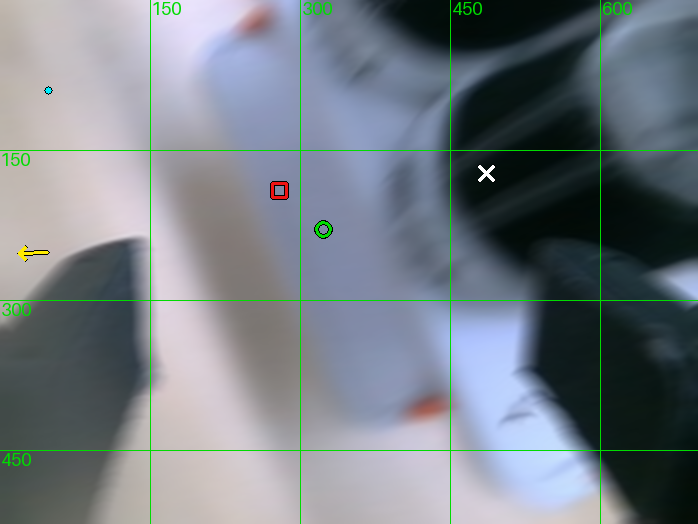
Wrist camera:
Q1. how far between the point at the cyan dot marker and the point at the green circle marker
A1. 17.2 centimetres.

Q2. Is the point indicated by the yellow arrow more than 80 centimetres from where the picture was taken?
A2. No.

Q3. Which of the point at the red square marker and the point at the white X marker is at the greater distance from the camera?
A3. The point at the red square marker.

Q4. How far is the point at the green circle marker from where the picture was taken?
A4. 36.4 centimetres.

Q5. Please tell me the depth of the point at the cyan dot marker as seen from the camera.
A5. 33.9 centimetres.

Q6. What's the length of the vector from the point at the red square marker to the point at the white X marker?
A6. 18.6 centimetres.

